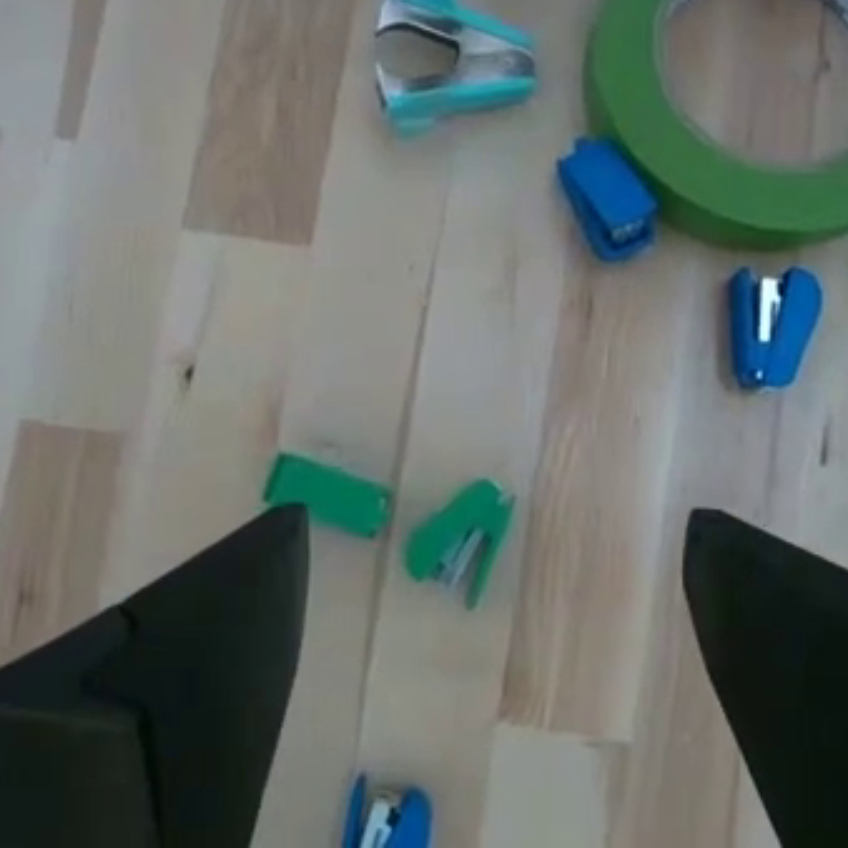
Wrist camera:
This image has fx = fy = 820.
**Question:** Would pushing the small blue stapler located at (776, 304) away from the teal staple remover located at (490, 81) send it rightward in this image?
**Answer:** Yes.

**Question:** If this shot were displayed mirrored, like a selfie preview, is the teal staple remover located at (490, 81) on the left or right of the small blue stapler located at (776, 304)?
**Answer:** Right.

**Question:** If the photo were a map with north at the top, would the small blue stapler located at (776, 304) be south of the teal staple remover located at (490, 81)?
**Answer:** Yes.

